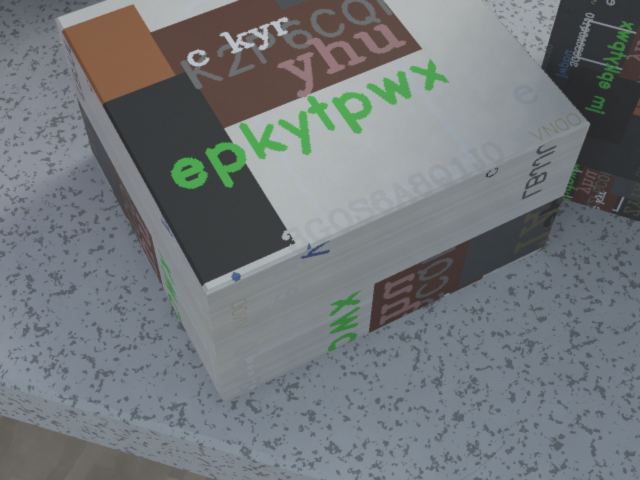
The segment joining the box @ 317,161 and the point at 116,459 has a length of 93.9 cm.
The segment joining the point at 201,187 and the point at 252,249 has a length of 2.2 cm.
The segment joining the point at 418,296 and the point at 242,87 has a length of 7.9 cm.
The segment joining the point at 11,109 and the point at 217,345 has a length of 13.6 cm.
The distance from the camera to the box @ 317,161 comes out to 25.2 cm.
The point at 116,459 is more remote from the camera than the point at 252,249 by 88.7 cm.
